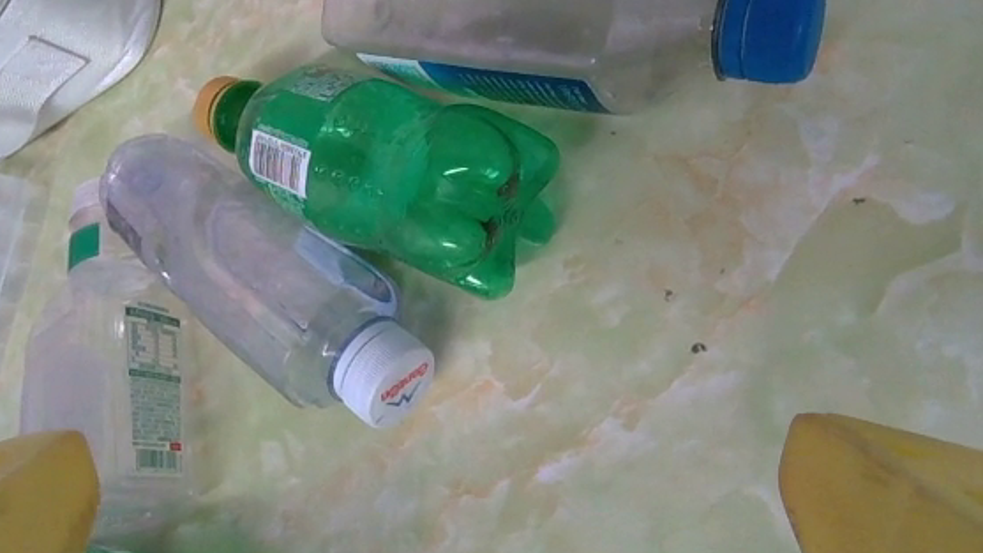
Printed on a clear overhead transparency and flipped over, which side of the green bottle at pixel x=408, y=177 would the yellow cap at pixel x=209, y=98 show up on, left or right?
right
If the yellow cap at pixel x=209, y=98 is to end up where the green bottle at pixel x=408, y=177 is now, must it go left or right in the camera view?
right
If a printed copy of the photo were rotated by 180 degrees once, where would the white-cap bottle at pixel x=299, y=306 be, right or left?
right
